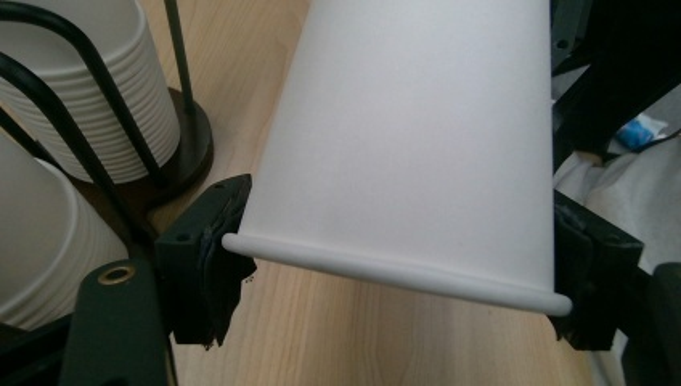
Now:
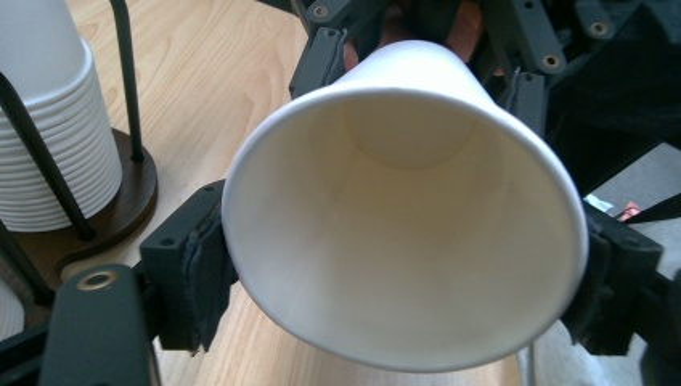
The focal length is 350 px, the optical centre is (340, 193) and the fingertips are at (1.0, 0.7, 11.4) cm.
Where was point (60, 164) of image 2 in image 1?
[134, 118]
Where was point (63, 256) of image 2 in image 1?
[146, 202]
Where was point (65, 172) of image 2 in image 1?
[138, 125]
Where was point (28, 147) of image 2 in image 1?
[109, 103]
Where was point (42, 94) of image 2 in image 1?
[113, 52]
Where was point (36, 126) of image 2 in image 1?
[114, 83]
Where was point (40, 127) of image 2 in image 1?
[116, 83]
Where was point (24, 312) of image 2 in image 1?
[127, 248]
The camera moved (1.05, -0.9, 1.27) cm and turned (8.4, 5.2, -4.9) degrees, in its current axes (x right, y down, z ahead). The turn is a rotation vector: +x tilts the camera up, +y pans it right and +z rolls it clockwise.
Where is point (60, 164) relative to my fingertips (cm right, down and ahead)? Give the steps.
Match in image 1: (134, 118)
Lens distortion: small
Without the rotation = (134, 118) rotated by (-8.4, -5.2, 4.9) degrees = (100, 148)
Disparity in x = 100 − 60 = 40 px
Pixels from centre = 100 − 340 = -240 px
Depth = (focal length × move right − pixels from centre × move ahead) ÷ disparity = (350 × 1.05 − (-240) × 1.27) ÷ 40 = (367.5 − (-304.8)) ÷ 40 = 672.3 ÷ 40 = 16.8 cm
Right of the camera ≈ -13.6 cm
Down from the camera ≈ -1.4 cm
From the fingertips = (right, down, depth) − fingertips = (-13.6, -1.4, 16.8) − (1.0, 0.7, 11.4) = (-14.6, -2.1, 5.4) cm
Would the fingertips close on that exact spot? no
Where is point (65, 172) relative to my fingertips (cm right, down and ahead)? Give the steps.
Match in image 1: (138, 125)
Lens distortion: small
Without the rotation = (138, 125) rotated by (-8.4, -5.2, 4.9) degrees = (103, 156)
Disparity in x = 103 − 65 = 38 px
Pixels from centre = 103 − 340 = -237 px
Depth = (focal length × move right − pixels from centre × move ahead) ÷ disparity = (350 × 1.05 − (-237) × 1.27) ÷ 38 = (367.5 − (-300.99)) ÷ 38 = 668.49 ÷ 38 = 17.6 cm
Right of the camera ≈ -14.0 cm
Down from the camera ≈ -1.0 cm
From the fingertips = (right, down, depth) − fingertips = (-14.0, -1.0, 17.6) − (1.0, 0.7, 11.4) = (-15.0, -1.7, 6.2) cm
Would the fingertips close on that exact spot? no
